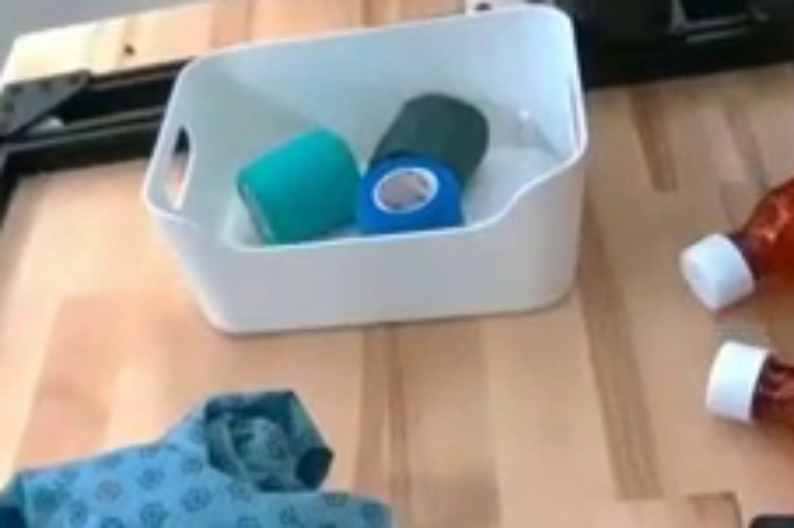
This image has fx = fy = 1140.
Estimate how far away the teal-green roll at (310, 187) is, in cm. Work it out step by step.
Real size ≈ 6.0 cm
Edge pixels: (250, 218), (359, 163)
Size in pixels = √((359 - 250)² + (218 - 163)²) = 122 px
Depth = focal length · real size / size in pixels = 1140 · 6.0 / 122 = 56.1 cm
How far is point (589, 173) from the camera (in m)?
0.576
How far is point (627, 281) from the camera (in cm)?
51.7
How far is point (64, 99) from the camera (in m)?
0.710
